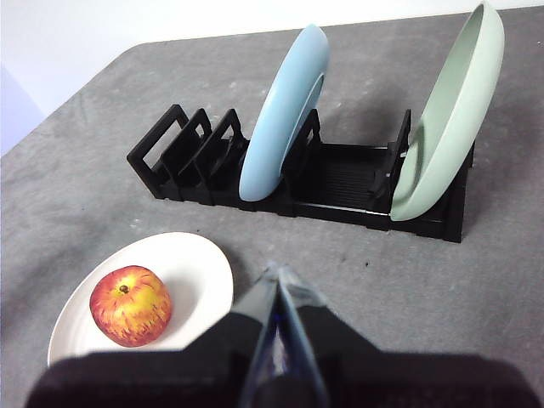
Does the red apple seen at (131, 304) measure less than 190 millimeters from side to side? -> Yes.
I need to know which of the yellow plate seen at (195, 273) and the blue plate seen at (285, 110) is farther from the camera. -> The yellow plate, it's more distant.
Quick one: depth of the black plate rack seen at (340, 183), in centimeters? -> The black plate rack seen at (340, 183) sits about 46.5 centimeters away.
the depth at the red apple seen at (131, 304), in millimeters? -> Close to 346 millimeters.
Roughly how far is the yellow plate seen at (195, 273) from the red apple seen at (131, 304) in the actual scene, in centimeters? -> ~9.0 centimeters
